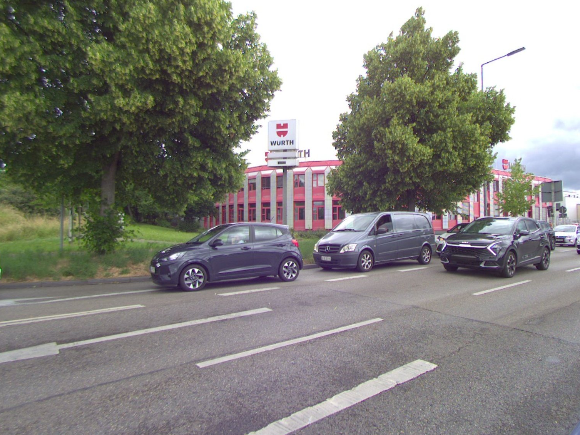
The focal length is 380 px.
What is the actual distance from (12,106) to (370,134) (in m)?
14.7

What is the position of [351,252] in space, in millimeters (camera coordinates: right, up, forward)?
(1816, -984, 11093)

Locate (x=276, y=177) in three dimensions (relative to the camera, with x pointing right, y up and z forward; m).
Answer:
(-1.49, 4.28, 42.13)

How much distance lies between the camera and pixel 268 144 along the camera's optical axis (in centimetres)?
2738

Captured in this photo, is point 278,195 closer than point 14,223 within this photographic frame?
No

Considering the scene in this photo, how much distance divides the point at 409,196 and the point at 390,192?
7.57 ft

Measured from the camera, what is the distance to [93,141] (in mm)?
11926

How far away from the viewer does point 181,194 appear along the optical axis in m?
14.5

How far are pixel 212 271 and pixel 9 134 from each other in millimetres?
7043

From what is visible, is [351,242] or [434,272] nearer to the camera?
[434,272]

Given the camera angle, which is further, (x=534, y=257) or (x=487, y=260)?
(x=534, y=257)

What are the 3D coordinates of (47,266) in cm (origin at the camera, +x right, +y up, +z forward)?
(-629, -123, 1013)

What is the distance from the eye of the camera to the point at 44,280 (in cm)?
995

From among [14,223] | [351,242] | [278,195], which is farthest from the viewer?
[278,195]

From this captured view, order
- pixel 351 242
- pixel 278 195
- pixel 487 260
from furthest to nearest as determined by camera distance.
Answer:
pixel 278 195 → pixel 351 242 → pixel 487 260

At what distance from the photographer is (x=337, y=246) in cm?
1150

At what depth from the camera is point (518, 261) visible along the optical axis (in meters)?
10.3

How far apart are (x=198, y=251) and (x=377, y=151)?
12.9 metres

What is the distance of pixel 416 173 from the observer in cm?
1736

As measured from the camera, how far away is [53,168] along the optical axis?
39.6 feet

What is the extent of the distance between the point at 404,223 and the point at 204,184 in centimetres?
665

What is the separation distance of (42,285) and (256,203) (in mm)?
34212

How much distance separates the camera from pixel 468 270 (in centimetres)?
1104
